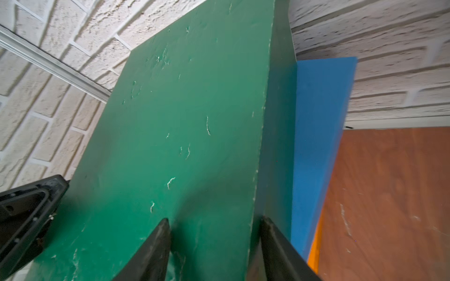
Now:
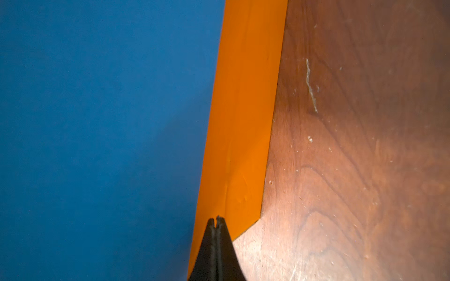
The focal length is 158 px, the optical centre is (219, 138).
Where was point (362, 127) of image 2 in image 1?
[376, 250]
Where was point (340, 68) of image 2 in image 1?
[360, 215]
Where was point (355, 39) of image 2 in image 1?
[365, 204]
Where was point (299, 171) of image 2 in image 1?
[343, 270]
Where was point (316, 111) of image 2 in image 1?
[350, 235]
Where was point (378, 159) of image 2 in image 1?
[387, 271]
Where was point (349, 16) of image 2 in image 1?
[360, 192]
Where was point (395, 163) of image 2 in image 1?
[395, 275]
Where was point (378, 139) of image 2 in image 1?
[385, 259]
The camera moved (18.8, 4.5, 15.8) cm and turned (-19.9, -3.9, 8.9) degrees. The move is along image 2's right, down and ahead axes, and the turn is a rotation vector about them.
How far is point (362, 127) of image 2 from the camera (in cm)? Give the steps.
In image 1: (376, 250)
Lens distortion: small, but non-square pixels can throw off triangulation
Depth by eye ≈ 13.1 cm
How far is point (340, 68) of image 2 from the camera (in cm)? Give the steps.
In image 1: (360, 215)
Lens distortion: small, but non-square pixels can throw off triangulation
Depth by eye ≈ 14.1 cm
